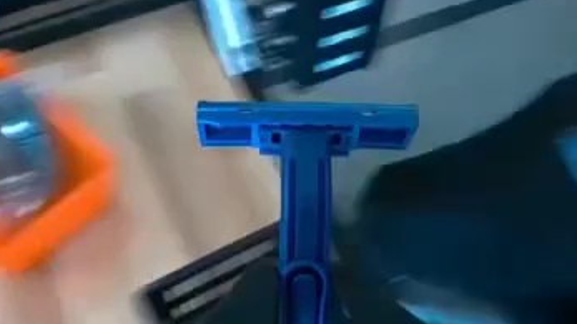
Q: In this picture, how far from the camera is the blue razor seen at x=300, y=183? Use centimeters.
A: roughly 9.9 cm
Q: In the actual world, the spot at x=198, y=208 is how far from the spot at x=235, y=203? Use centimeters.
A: roughly 2.9 cm
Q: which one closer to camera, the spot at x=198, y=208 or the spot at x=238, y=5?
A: the spot at x=198, y=208
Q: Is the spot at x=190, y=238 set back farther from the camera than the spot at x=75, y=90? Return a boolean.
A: false
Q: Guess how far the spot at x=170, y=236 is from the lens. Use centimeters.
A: roughly 40.0 cm
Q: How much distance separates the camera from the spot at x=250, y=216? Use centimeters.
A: roughly 41.2 cm
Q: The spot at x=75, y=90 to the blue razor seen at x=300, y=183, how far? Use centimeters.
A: roughly 42.8 cm
